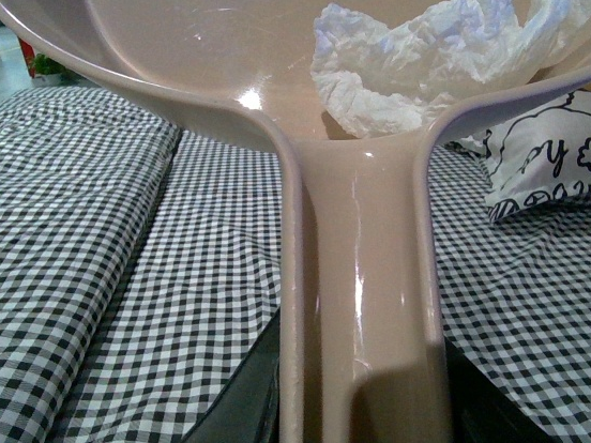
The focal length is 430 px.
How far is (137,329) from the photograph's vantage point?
0.55m

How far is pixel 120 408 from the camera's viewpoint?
44.9 cm

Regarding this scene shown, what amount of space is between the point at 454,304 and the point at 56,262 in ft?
1.74

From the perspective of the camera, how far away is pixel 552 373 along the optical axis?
0.47 m

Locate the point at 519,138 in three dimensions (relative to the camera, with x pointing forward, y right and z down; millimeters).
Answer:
(812, 435, -161)

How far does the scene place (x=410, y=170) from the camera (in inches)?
3.45

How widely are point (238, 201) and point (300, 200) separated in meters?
0.79

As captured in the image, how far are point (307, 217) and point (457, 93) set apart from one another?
2.59 inches

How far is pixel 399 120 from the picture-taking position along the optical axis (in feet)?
0.40

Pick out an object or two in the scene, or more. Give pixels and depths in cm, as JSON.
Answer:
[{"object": "pale pinkish-grey dustpan", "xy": [182, 28], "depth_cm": 17.3}]

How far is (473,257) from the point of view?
0.68 m

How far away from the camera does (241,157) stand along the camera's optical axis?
3.535ft

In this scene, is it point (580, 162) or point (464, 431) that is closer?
point (464, 431)

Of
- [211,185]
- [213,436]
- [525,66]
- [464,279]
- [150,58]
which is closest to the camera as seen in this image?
[213,436]

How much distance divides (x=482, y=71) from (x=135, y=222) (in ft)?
2.21

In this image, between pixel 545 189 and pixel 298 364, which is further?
pixel 545 189

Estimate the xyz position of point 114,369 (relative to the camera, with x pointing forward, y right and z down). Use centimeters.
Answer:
(49.5, -20.9, 17.1)

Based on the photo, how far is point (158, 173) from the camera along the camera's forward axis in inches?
35.43
